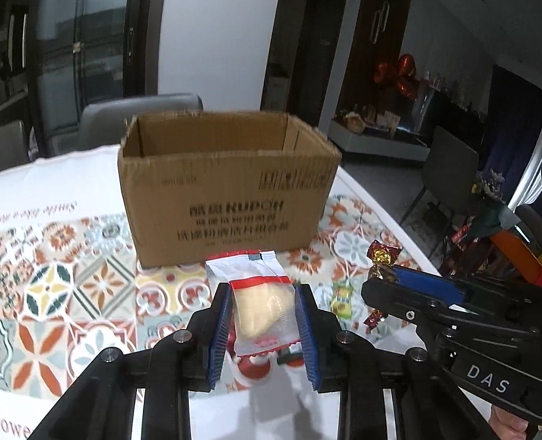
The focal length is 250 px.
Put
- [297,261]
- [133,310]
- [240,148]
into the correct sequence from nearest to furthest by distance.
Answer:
[133,310]
[297,261]
[240,148]

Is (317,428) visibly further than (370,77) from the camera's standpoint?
No

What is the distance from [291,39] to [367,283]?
381.0 centimetres

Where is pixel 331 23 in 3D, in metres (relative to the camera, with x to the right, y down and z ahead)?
(0.716, -2.268, 2.114)

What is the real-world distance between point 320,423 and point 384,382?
0.18 meters

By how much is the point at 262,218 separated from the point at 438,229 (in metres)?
2.06

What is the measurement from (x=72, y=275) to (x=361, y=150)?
2.51 m

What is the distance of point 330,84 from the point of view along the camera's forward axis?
2406 mm

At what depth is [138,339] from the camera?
0.21 m

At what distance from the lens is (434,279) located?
0.442ft

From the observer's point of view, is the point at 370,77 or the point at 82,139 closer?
the point at 82,139

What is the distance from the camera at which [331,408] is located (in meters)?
0.19

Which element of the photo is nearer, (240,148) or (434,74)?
(240,148)

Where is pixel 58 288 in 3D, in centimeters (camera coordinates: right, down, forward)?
(-27.4, 8.6, 22.1)

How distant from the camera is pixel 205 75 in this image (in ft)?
3.73

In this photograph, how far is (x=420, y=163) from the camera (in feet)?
9.17

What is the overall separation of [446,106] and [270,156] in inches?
150.63

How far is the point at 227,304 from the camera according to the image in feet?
0.34

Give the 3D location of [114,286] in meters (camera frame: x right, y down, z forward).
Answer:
(-0.191, 0.079, 0.250)

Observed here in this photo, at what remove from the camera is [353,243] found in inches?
15.16

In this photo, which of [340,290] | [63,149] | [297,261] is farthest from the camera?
[63,149]

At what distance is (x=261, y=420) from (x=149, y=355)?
0.578 feet

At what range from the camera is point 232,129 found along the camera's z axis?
0.34 m
